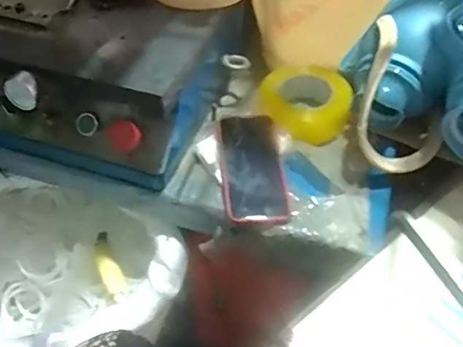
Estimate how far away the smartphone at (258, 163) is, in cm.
66.7
